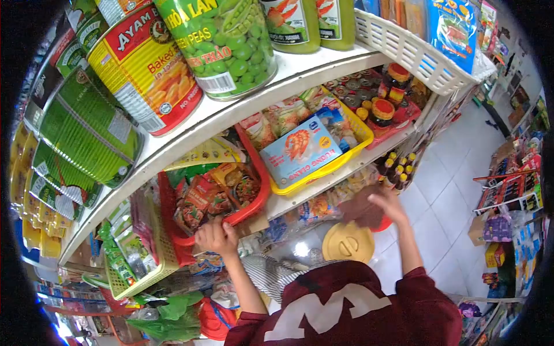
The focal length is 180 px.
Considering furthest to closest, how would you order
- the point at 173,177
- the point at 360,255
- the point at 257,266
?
the point at 360,255 → the point at 257,266 → the point at 173,177

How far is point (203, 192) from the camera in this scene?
41.5 cm

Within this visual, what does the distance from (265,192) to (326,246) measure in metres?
0.719

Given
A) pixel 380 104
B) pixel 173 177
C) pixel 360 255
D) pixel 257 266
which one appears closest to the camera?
pixel 380 104

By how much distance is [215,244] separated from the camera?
1.089 ft

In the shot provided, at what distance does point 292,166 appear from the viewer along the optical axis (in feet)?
1.379

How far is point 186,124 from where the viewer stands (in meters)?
0.132

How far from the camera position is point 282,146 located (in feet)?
1.396

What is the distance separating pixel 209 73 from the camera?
0.368ft

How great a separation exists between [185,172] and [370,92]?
62.3cm

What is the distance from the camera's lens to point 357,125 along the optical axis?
1.503 feet

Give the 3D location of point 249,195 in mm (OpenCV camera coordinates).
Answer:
(-84, 55, 443)

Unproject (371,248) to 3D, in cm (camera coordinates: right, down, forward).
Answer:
(53.5, 45.2, 92.5)

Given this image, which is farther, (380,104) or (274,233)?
(274,233)

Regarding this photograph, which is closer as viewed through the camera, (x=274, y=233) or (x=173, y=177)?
(x=173, y=177)

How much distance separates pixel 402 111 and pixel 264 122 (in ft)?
1.474

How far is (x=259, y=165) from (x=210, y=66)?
1.031 ft

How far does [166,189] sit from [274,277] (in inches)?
18.72

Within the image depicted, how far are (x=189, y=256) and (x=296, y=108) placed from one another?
51.1 centimetres

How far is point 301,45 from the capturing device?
15.6cm

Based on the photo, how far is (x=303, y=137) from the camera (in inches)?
16.39

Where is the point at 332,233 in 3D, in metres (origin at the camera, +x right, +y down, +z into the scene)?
(0.279, 0.342, 0.953)
